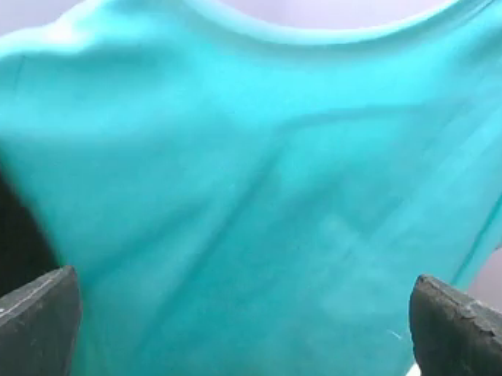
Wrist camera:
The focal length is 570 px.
sideways move needed to align with the teal fabric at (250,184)? -> right: 0.2cm
Question for the scene: gripper goes 8.7cm ahead in its facing direction — is the teal fabric still beyond it? Return a boolean. -> true
